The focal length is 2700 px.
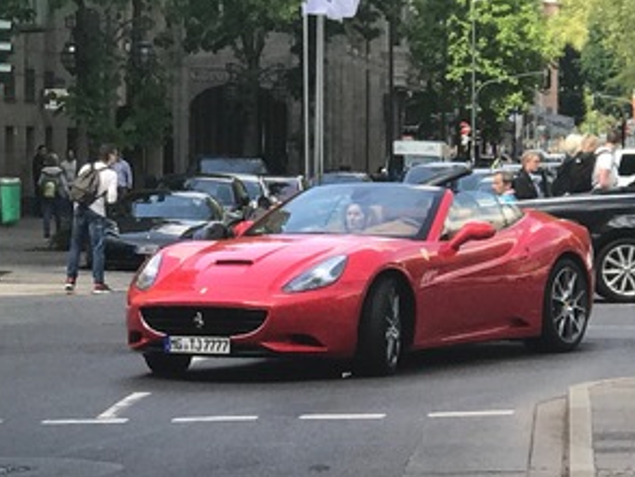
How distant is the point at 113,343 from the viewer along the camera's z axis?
22666mm

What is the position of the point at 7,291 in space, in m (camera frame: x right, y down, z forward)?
(-3.74, 0.64, 32.48)

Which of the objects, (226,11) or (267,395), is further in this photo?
(226,11)

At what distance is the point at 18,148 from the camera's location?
7165 centimetres

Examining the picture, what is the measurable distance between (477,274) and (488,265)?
168 millimetres

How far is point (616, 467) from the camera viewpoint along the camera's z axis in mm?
12490

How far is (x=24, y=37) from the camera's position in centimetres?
6906

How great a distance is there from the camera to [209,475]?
1323 centimetres

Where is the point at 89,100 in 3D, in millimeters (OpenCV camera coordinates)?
(-3924, -2374, 46466)

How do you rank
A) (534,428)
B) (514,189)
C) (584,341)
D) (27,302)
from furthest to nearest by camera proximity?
(514,189) > (27,302) > (584,341) > (534,428)

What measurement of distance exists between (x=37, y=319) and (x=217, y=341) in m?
8.32

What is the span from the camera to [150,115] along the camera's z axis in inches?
1951

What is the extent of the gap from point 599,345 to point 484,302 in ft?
7.36

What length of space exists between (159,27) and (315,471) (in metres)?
63.5

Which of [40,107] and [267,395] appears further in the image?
[40,107]

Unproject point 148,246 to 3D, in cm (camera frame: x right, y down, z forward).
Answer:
(-232, 10, 3706)

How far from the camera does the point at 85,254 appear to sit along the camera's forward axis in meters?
43.3

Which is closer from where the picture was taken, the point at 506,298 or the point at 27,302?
the point at 506,298

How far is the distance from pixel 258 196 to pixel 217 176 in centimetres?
407

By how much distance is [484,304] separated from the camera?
19993 millimetres

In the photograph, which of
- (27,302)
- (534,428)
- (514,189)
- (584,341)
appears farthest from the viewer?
(514,189)

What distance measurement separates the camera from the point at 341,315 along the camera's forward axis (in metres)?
18.4

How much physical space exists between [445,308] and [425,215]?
706mm
